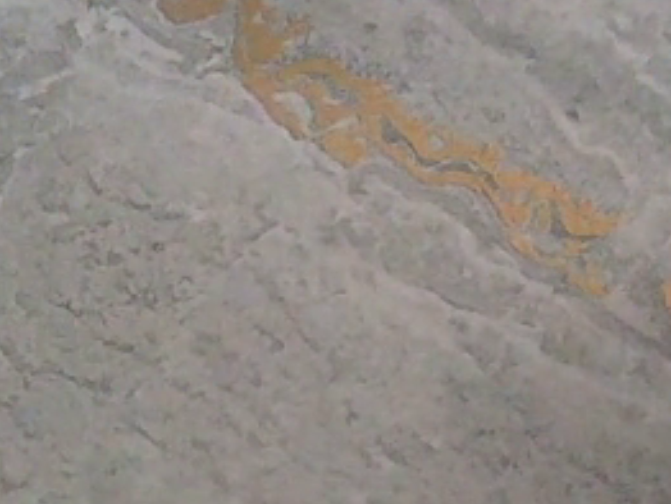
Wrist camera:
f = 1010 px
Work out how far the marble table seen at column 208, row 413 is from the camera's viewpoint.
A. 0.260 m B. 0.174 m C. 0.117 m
C. 0.117 m
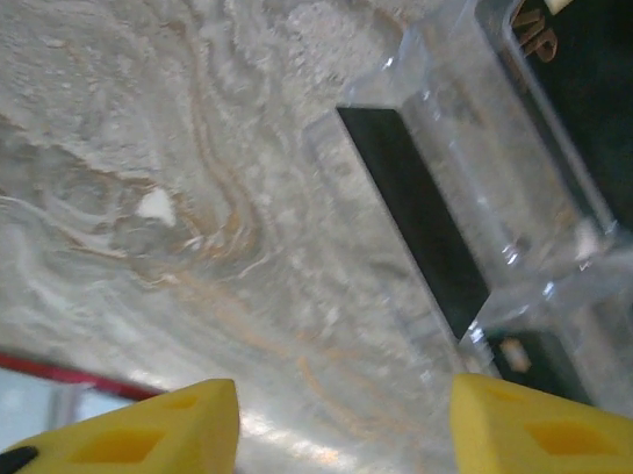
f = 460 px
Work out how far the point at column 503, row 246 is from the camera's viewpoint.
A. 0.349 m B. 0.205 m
B. 0.205 m
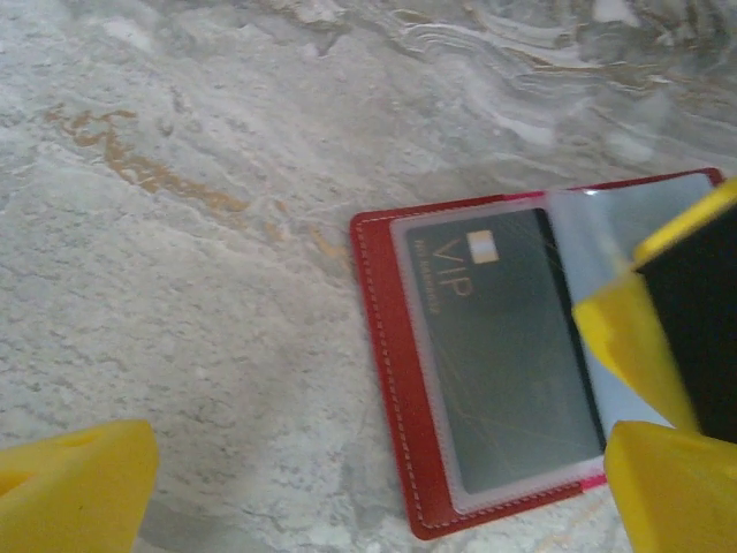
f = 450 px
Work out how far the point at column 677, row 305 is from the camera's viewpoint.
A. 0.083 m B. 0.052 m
A. 0.083 m
